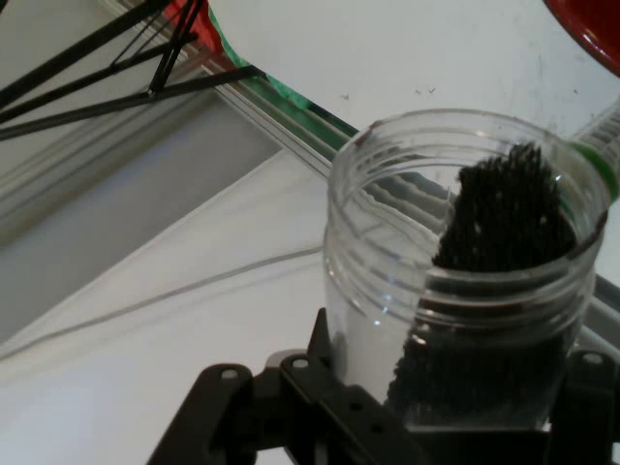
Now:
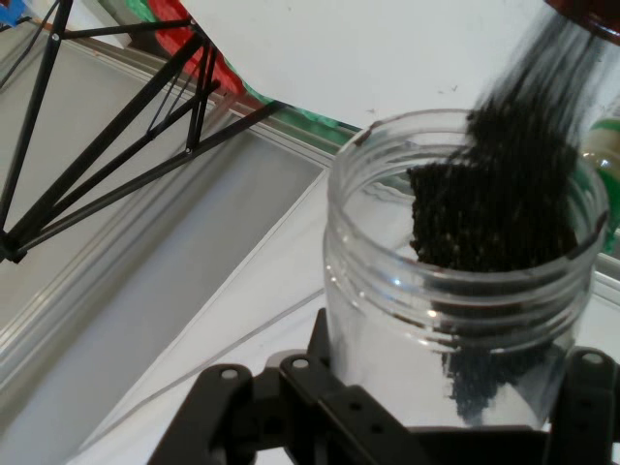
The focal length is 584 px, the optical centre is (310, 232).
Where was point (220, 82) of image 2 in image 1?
[198, 35]
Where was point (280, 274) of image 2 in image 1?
[216, 241]
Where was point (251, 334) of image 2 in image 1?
[172, 293]
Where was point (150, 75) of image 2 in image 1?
[125, 9]
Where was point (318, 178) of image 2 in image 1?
[275, 156]
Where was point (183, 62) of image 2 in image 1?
[164, 5]
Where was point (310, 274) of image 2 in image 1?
[246, 247]
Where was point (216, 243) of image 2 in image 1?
[157, 195]
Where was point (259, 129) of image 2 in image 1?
[226, 92]
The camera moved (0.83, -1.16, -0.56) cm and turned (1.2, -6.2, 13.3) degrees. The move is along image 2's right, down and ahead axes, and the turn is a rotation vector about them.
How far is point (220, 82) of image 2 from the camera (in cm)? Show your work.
Same point in image 1: (198, 35)
Lens distortion: small
Corrected for the turn = (198, 35) rotated by (-1.2, 6.2, -13.3) degrees = (223, 75)
Disparity in y = 75 - 82 = -7 px, too small to triangulate
Depth ≈ 109.8 cm
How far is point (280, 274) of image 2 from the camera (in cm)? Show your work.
Same point in image 1: (216, 241)
Lens distortion: small
Corrected for the turn = (216, 241) rotated by (-1.2, 6.2, -13.3) degrees = (285, 267)
Disparity in y = 267 - 274 = -7 px, too small to triangulate
Depth ≈ 87.2 cm
